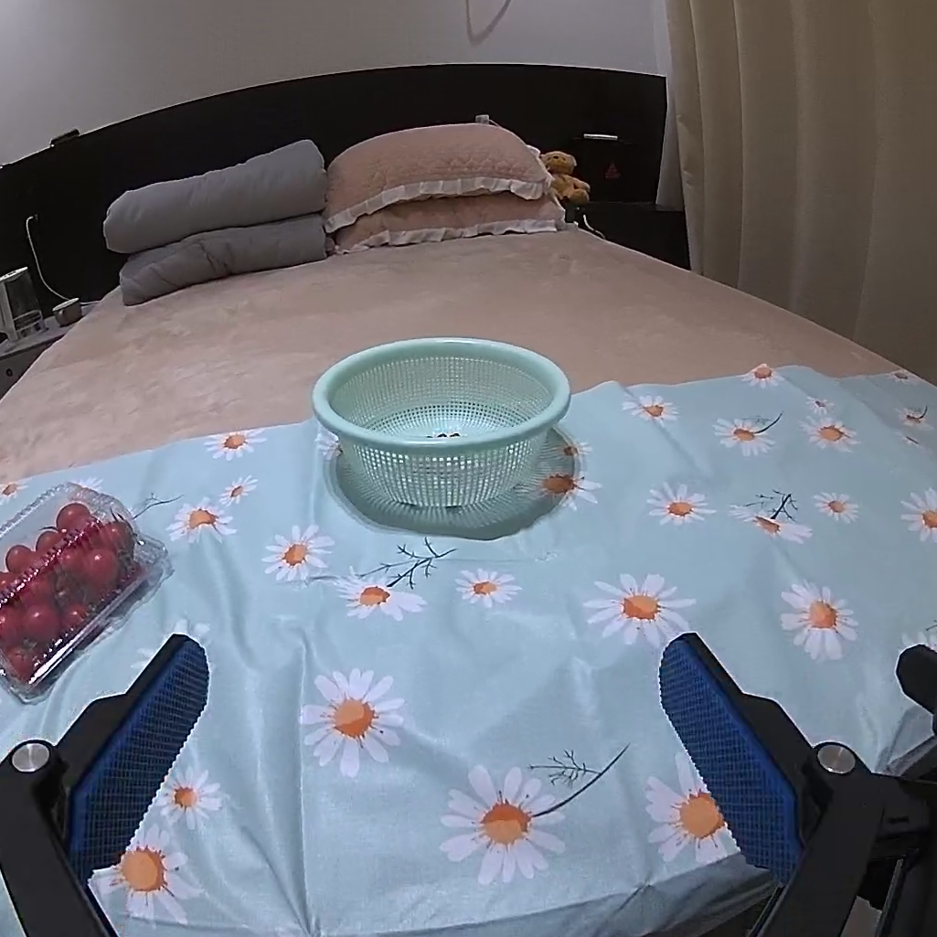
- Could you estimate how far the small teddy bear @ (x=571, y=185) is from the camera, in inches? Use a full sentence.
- From the viewpoint of this photo, the small teddy bear @ (x=571, y=185) is 68.1 in away.
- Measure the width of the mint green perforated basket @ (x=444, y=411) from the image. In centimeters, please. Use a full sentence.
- The real-world width of the mint green perforated basket @ (x=444, y=411) is close to 16.7 cm.
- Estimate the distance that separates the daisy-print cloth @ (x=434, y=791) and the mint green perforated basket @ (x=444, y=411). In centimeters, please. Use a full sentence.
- The 3D distance between the daisy-print cloth @ (x=434, y=791) and the mint green perforated basket @ (x=444, y=411) comes to 38.0 cm.
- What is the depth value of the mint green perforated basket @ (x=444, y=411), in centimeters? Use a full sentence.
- From the viewpoint of this photo, the mint green perforated basket @ (x=444, y=411) is 55.8 cm away.
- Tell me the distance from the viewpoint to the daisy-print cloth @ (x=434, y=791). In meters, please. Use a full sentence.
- The range from the camera to the daisy-print cloth @ (x=434, y=791) is 0.251 m.
